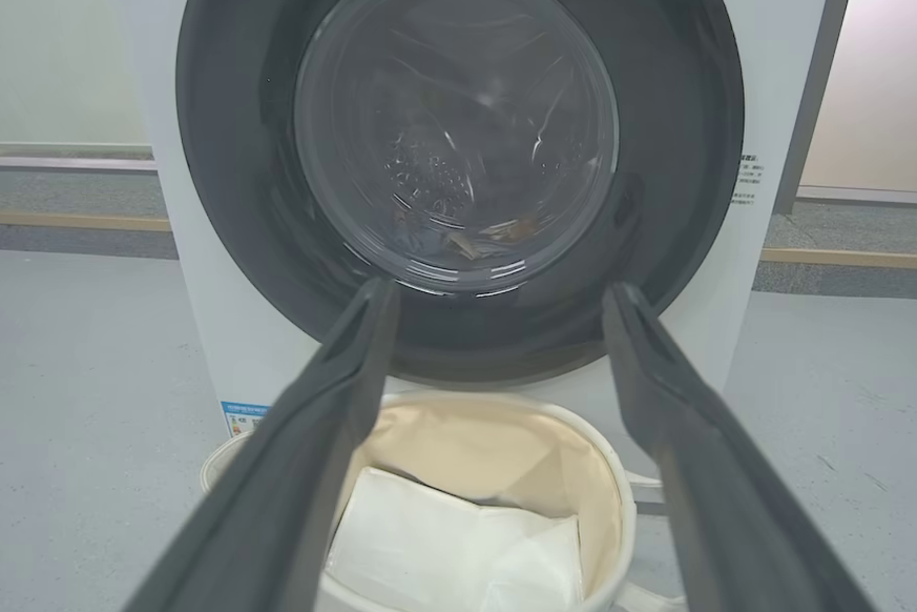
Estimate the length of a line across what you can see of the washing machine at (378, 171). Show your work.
True size ≈ 59.6 cm
Opposite edges: (159, 171), (780, 171)
Size in pixels = 780 - 159 = 621 px
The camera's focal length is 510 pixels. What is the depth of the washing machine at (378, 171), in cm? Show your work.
Distance = focal length × true size / size in pixels = 510 × 59.6 / 621 = 48.9 cm
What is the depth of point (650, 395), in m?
0.079
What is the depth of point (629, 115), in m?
0.433
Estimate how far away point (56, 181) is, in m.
1.437
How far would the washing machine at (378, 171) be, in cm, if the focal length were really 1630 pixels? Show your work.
Distance = focal length × true size / size in pixels = 1630 × 59.6 / 621 = 156.4 cm
